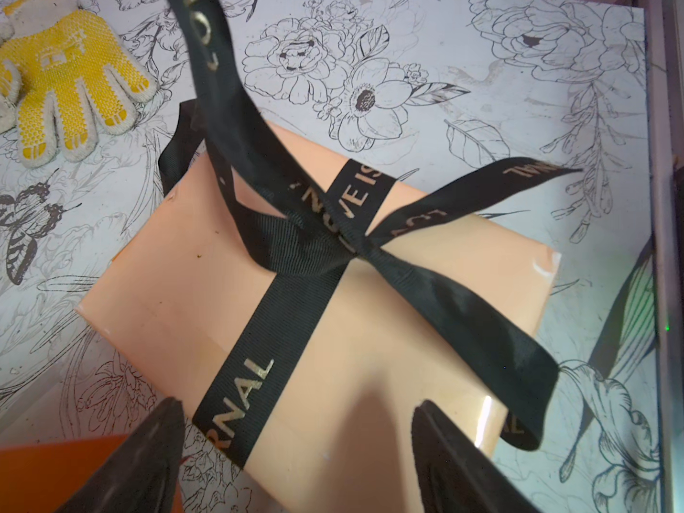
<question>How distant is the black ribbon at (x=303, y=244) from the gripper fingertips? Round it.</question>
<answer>Something like 6 centimetres.</answer>
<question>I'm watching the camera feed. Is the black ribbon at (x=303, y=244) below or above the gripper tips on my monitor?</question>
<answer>In the frame, the black ribbon at (x=303, y=244) is above the gripper tips.</answer>
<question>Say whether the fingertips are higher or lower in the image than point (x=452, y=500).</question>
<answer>In the image, the fingertips appear higher than point (x=452, y=500).</answer>
